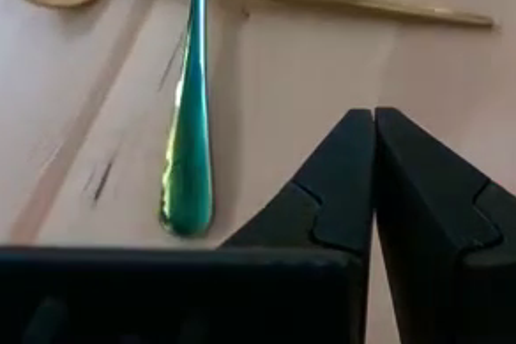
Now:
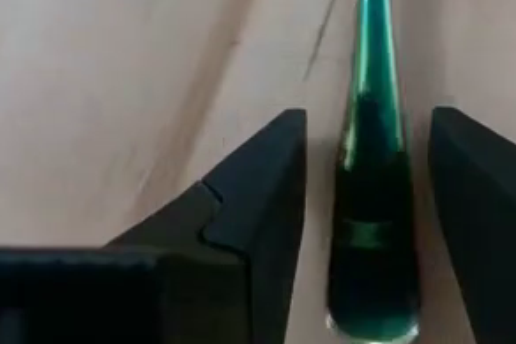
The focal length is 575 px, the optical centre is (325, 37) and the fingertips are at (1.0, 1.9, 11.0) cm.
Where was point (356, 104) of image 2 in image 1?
[178, 110]
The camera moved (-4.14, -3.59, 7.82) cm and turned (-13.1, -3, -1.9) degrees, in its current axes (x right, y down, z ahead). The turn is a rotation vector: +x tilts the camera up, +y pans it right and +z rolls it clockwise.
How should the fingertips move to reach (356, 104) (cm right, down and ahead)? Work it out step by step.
In image 1: (178, 110)
Lens distortion: small
Without the rotation = (178, 110) rotated by (13.1, 3, 1.9) degrees = (210, -27)
Parallax in x = 210 − 356 = -146 px
Pixels from centre = 210 − 325 = -115 px
Depth = (focal length × move right − pixels from centre × move ahead) ÷ parallax = (575 × (-4.14) − (-115) × 7.82) ÷ (-146) = (-2380.5 − (-899.3)) ÷ (-146) = -1481.2 ÷ (-146) = 10.1 cm
Right of the camera = (x − centre x) × depth ÷ focal length = (356 − 325) × 10.1 ÷ 575 = 0.5 cm
Down from the camera = (y − centre y) × depth ÷ focal length = (104 − 37) × 10.1 ÷ 575 = 1.2 cm
Offset = (right, down, depth) − fingertips = (0.5, 1.2, 10.1) − (1.0, 1.9, 11.0) = (-0.5, -0.7, -0.9) cm
Between the fingers? yes
